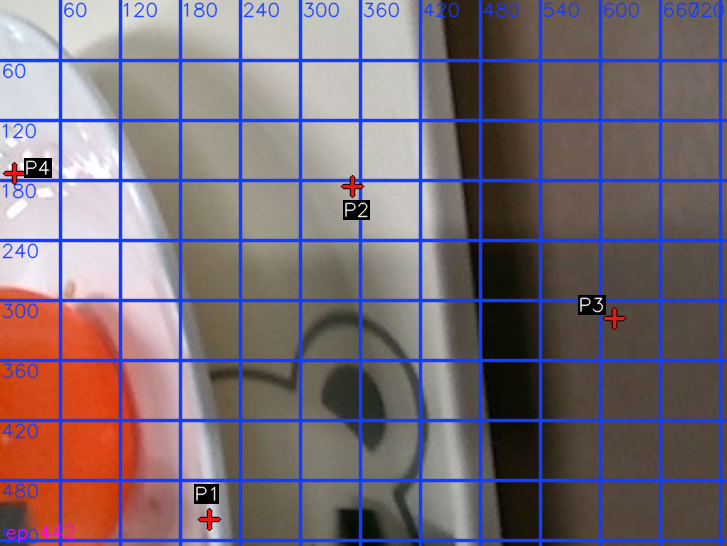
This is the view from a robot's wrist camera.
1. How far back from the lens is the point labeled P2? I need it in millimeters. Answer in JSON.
{"value_mm": 158}
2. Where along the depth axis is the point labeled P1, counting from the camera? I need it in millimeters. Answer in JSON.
{"value_mm": 144}
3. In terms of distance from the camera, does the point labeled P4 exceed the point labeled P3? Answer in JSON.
{"value": true}
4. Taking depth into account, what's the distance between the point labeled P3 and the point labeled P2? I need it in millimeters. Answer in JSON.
{"value_mm": 51}
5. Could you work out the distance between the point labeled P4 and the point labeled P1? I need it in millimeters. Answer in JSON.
{"value_mm": 132}
